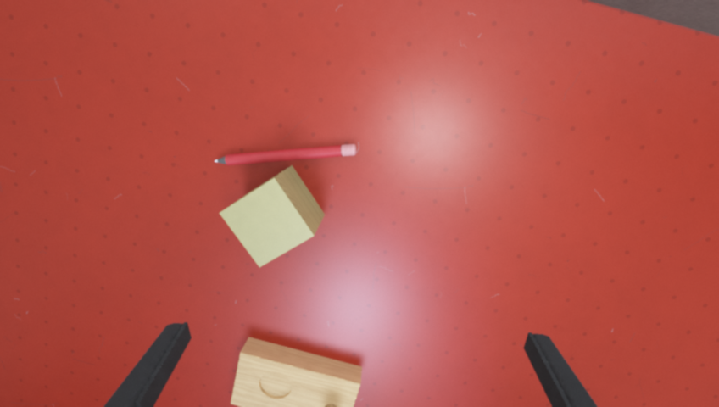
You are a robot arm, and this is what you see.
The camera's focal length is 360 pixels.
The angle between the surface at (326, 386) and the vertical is 90 deg.
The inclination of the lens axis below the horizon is 73 deg.
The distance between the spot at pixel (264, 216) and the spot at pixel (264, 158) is 5.7 centimeters.
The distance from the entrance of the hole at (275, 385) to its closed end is 0.3 centimeters.
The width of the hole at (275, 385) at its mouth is 3.2 centimeters.
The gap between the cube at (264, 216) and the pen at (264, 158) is 0.5 centimeters.
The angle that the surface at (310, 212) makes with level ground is 90 deg.
